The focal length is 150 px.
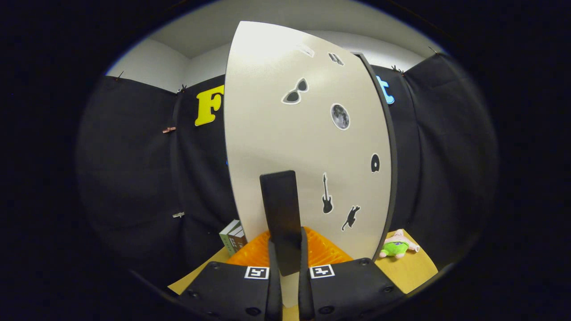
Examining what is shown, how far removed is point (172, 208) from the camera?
2.245 feet

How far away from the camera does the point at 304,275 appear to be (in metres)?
0.064

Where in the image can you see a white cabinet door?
(285, 133)

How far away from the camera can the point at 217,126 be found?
797 mm

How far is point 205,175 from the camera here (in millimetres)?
791

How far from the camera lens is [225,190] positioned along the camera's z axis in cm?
82.8

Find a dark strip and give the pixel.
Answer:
(393, 147)

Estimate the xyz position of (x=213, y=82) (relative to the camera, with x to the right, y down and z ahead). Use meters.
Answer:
(-0.533, -0.672, 0.758)

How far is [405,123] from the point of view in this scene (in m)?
0.756

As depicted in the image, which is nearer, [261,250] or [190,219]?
[261,250]

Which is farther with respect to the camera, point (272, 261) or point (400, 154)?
point (400, 154)

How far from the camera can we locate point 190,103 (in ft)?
2.531

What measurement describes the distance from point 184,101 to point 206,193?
2.604 ft

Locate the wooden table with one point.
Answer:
[416, 270]

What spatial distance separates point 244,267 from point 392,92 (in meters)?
1.247

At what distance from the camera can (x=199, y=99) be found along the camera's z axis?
76.6 centimetres

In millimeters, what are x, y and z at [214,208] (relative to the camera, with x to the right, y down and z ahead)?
(-476, 307, 809)

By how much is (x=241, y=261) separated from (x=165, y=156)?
1.029m

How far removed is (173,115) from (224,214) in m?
0.893
